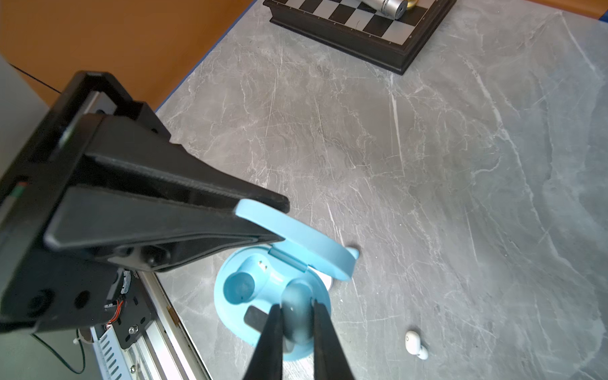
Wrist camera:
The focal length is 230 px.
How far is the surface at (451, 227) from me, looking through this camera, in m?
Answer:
About 0.290 meters.
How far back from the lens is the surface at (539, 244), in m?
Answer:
Estimated at 0.263 meters.
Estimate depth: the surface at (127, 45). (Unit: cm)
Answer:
Maybe 45.5 centimeters.
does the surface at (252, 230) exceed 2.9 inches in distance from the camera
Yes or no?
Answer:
yes
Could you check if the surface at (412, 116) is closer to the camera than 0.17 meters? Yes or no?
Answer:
no
